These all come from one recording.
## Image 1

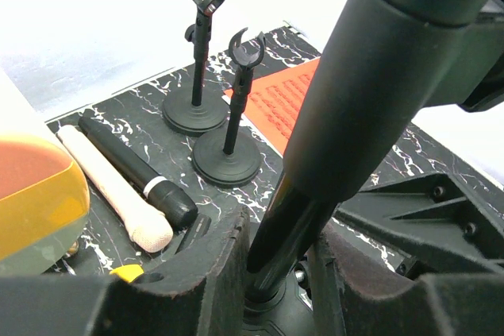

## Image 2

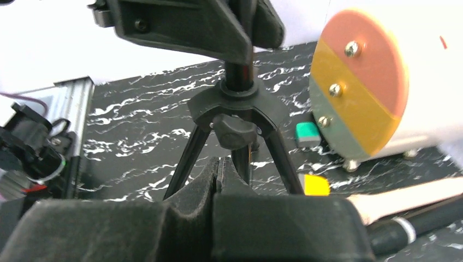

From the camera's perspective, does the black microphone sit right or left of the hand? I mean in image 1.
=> left
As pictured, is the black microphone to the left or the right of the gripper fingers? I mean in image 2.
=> right
